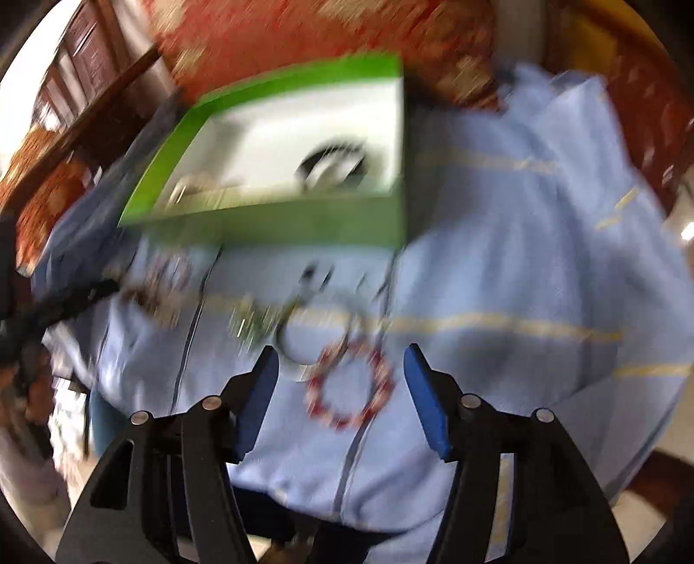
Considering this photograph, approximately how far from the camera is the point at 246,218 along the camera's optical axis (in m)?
0.17

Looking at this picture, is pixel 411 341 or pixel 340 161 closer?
pixel 411 341

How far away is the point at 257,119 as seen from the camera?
0.29 meters

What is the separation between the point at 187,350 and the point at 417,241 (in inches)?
8.37

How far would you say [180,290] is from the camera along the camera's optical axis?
0.758 ft

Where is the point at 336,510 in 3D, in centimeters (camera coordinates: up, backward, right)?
(-14.0, -12.3, -0.5)

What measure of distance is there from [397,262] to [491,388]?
0.364 ft

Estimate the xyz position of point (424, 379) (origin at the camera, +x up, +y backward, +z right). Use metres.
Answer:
(-0.033, -0.087, 0.028)

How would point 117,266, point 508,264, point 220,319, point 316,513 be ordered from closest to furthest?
point 316,513
point 508,264
point 220,319
point 117,266

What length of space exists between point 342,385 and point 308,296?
7.1cm

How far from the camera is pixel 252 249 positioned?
230 millimetres

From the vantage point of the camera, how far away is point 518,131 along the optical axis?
0.700 ft

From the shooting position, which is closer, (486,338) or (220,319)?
(486,338)

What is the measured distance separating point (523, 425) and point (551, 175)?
0.773 feet

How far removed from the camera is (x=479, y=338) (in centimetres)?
15.5

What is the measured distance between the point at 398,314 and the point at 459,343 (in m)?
0.05

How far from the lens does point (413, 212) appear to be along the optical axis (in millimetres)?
209

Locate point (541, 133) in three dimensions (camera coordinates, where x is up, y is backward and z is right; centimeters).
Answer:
(15.6, -18.8, 20.4)

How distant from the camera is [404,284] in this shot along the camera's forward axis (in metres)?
0.19

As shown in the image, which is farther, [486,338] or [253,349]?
[253,349]

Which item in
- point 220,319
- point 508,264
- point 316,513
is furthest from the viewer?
point 220,319

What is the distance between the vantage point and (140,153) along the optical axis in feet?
0.89

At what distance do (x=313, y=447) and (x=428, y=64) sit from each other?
0.36 meters
